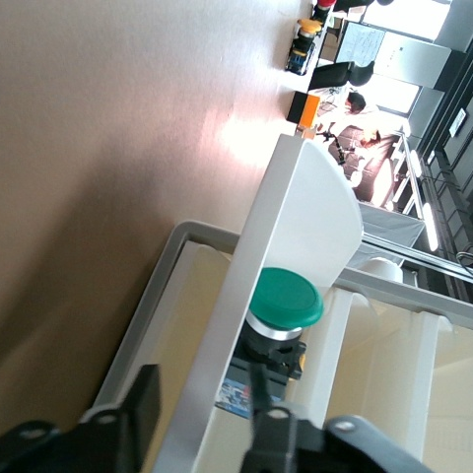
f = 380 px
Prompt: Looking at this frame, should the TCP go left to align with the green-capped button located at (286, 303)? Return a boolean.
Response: false

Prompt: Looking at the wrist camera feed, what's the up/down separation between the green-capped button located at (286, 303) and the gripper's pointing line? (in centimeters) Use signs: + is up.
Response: 3.2

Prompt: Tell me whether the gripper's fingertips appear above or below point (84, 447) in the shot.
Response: above

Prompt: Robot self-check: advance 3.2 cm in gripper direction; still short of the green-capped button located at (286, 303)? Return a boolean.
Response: false

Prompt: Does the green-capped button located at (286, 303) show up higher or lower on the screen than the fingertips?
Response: higher

